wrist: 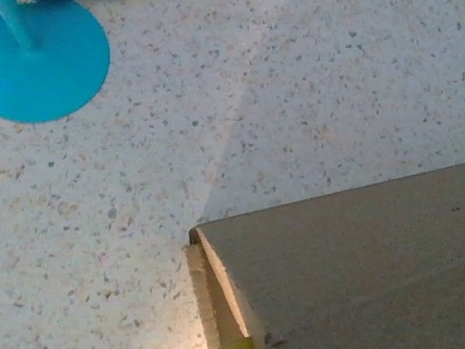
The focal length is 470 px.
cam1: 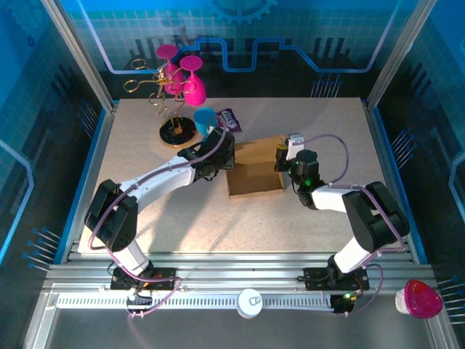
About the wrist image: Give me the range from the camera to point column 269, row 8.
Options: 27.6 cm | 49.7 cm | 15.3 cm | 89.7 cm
27.6 cm
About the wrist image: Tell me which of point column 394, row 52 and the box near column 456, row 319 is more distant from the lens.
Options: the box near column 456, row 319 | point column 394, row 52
point column 394, row 52
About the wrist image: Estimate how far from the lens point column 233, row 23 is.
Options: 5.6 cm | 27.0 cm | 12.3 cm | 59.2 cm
27.0 cm
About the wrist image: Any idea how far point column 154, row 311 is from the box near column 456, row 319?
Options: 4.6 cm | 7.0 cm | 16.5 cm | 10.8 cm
16.5 cm
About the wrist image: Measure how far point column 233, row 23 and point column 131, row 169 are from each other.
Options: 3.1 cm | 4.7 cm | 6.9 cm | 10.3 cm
10.3 cm
